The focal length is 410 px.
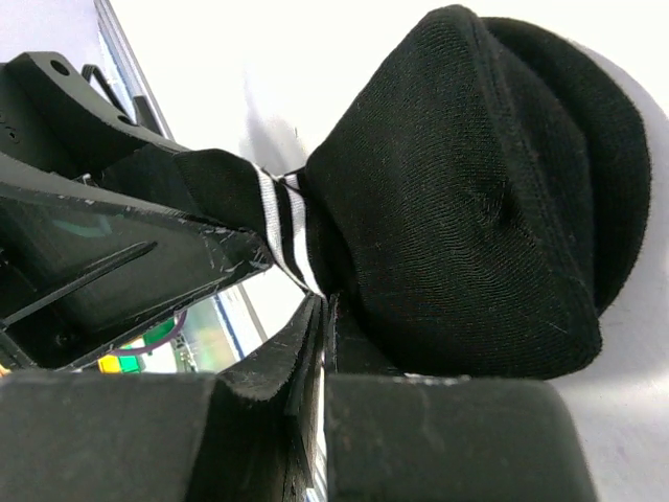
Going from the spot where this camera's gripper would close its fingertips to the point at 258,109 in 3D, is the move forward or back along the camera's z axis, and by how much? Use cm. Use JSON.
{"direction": "forward", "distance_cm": 2.3}

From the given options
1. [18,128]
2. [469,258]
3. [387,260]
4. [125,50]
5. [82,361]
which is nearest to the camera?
[469,258]

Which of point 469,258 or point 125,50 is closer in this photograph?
point 469,258

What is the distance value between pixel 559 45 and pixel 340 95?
0.218 feet

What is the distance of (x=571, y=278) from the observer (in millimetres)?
66

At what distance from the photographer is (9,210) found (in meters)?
0.119

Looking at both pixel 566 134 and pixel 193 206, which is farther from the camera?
pixel 193 206

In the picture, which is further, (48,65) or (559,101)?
(48,65)

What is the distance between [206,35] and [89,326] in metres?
0.148

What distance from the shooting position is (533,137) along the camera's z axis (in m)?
0.068

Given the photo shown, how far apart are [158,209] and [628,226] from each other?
116mm

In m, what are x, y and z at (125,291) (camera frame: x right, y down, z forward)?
(-0.070, 0.014, 0.131)

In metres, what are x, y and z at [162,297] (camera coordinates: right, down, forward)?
(-0.058, 0.016, 0.132)

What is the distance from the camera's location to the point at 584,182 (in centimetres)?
6.6

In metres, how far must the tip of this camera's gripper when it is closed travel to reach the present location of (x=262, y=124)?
0.080

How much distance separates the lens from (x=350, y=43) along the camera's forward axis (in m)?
0.108

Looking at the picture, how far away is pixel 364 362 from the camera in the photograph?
82 millimetres

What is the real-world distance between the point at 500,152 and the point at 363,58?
53mm

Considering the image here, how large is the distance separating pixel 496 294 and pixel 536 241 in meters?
0.014

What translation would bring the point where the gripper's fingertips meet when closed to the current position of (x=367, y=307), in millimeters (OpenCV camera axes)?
(12, -2, -36)

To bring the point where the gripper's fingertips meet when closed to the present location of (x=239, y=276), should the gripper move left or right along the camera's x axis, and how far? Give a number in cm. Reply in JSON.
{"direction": "left", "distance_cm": 2.8}

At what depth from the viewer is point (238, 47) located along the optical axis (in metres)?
0.171

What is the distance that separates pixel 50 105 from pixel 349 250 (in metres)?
0.138

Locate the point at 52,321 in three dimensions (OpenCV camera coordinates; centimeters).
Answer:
(-9.6, 2.4, 13.4)

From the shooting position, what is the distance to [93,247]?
12.4 cm

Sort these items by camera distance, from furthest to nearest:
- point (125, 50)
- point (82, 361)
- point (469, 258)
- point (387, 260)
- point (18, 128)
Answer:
1. point (125, 50)
2. point (18, 128)
3. point (82, 361)
4. point (387, 260)
5. point (469, 258)

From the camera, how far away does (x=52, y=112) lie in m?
0.163
